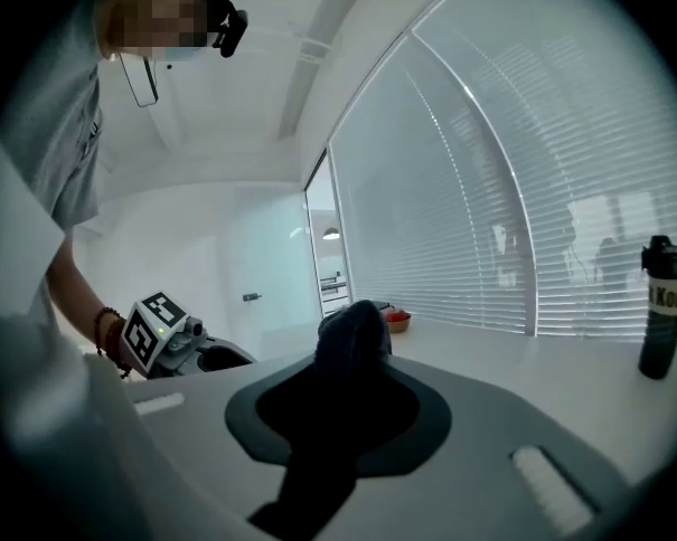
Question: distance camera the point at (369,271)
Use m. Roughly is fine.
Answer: around 1.09 m

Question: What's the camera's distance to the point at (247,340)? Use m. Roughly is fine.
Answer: around 1.74 m

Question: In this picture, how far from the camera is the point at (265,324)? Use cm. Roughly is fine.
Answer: around 184 cm

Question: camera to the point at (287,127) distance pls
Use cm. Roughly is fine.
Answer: around 202 cm

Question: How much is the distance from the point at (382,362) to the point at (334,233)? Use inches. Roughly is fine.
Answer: around 101 in

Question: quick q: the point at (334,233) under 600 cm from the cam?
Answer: yes

